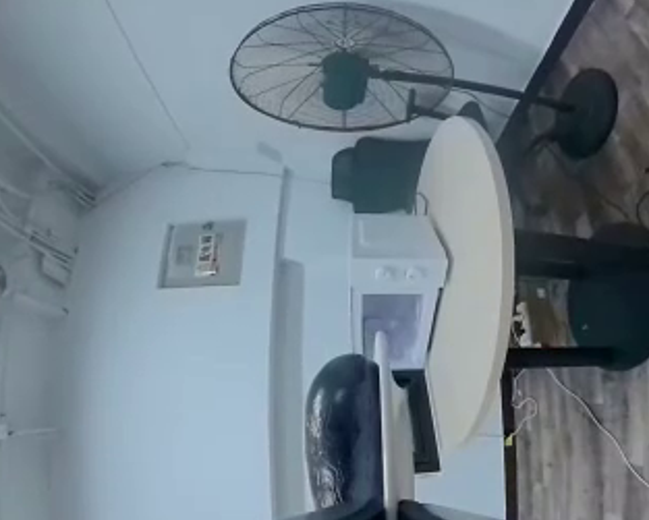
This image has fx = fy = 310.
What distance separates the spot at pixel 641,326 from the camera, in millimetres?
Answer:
Around 702 mm.
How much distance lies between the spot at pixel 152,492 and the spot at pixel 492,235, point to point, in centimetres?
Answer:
Around 204.5 cm.
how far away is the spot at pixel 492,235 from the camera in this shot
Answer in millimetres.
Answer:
Around 513 mm.
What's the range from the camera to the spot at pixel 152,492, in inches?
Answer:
Around 54.9 in.
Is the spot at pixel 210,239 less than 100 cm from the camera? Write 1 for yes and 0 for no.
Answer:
0
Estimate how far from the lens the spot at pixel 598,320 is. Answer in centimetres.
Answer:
Around 92.0 cm.
